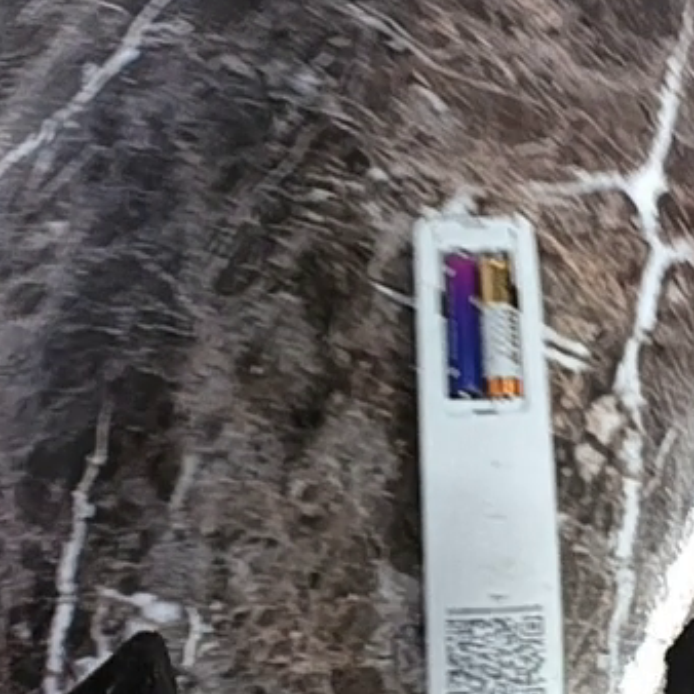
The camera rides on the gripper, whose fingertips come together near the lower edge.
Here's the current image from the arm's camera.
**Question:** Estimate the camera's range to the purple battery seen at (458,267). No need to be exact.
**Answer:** Approx. 0.21 m

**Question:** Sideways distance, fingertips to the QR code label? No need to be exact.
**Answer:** Right: 0.02 m

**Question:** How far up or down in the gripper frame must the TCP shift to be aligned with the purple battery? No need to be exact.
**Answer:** Up: 0.01 m

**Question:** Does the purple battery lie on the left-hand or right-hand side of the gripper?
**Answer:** Right

